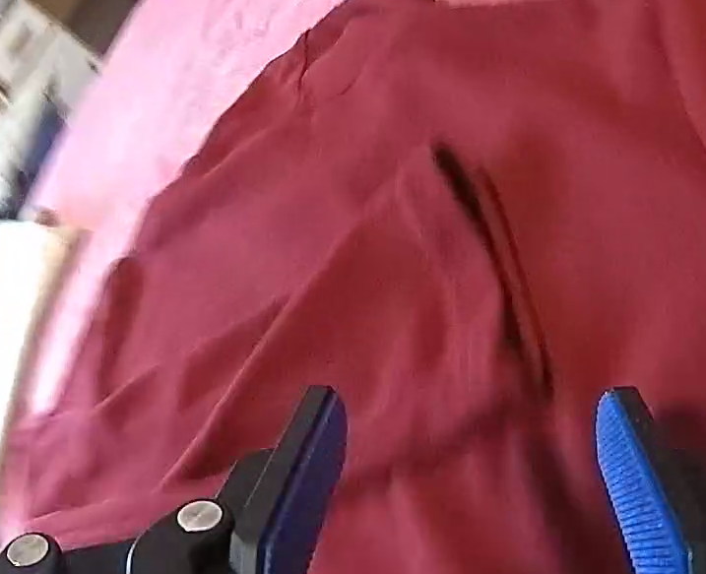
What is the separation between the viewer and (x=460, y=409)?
16.9 centimetres

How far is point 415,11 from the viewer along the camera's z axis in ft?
0.86

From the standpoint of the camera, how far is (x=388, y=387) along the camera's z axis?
0.626ft

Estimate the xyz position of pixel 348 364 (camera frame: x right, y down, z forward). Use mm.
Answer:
(-2, 26, 206)

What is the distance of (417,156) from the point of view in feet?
0.72

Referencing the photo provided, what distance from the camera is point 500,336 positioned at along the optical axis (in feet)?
0.56

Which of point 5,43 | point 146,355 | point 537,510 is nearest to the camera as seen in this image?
point 537,510

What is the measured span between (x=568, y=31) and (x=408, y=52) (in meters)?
0.07

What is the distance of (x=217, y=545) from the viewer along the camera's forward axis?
0.263 feet

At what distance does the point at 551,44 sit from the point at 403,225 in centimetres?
8.9

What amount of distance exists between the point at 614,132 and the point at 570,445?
9.7 centimetres

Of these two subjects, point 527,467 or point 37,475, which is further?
point 37,475

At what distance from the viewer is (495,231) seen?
0.18 metres

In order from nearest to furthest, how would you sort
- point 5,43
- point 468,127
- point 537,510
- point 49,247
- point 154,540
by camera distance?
point 154,540
point 537,510
point 468,127
point 49,247
point 5,43

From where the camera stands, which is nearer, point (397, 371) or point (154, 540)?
point (154, 540)

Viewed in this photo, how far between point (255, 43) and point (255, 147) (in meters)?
0.15

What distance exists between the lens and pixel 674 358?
132 millimetres

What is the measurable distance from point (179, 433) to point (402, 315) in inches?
5.04

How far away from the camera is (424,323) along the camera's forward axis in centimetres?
19.2

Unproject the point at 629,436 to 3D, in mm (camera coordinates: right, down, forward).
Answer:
(45, 26, 93)

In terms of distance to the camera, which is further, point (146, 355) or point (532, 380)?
point (146, 355)

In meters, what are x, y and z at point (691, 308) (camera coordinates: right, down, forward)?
(0.083, 0.007, 0.134)

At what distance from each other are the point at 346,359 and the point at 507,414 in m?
0.07
